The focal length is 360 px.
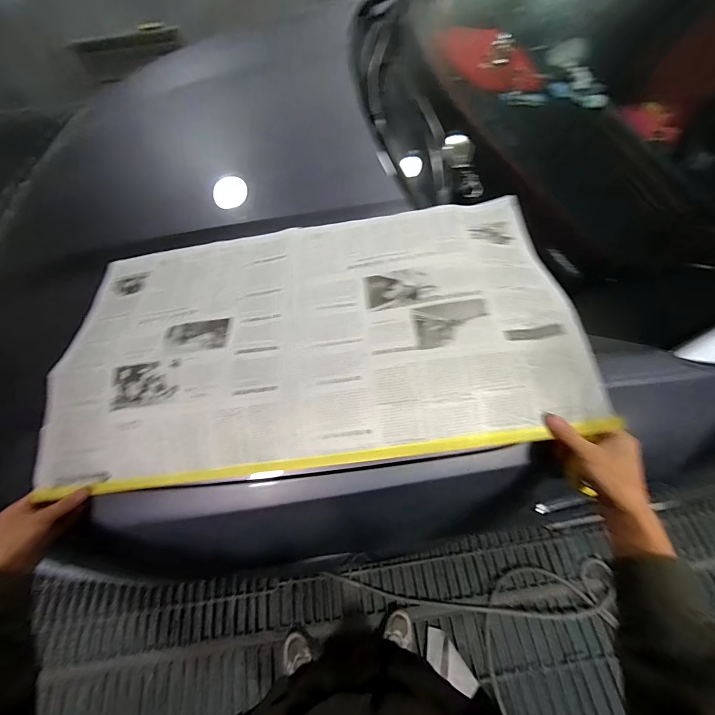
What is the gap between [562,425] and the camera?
1.414 ft

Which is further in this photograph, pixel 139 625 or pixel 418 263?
pixel 139 625

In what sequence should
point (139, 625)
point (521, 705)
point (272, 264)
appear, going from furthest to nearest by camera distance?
point (139, 625), point (521, 705), point (272, 264)

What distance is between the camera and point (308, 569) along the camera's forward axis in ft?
4.13

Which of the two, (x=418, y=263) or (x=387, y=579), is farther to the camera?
(x=387, y=579)

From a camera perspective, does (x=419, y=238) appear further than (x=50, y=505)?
Yes

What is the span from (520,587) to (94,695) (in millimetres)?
1381

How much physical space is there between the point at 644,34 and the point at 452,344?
1.65 m

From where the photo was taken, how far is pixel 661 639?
1.033 feet

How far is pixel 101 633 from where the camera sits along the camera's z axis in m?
1.21

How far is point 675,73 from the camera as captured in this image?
4.229 feet

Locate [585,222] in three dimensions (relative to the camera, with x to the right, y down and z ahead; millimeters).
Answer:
(418, -248, 662)

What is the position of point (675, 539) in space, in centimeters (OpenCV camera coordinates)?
(113.7, 65.2, 129.1)

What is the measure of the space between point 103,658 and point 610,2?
9.237ft

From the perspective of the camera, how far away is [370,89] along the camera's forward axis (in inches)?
37.95

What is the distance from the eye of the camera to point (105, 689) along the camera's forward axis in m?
1.10

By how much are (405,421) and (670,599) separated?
297 mm

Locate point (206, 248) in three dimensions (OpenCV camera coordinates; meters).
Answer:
(-0.281, -0.204, 0.672)

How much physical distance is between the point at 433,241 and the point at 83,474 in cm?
63.8

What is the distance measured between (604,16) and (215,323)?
1808 mm

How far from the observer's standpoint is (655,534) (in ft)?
1.16

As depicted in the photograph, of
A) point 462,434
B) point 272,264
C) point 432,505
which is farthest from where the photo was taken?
point 272,264

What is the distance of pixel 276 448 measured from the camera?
488 millimetres
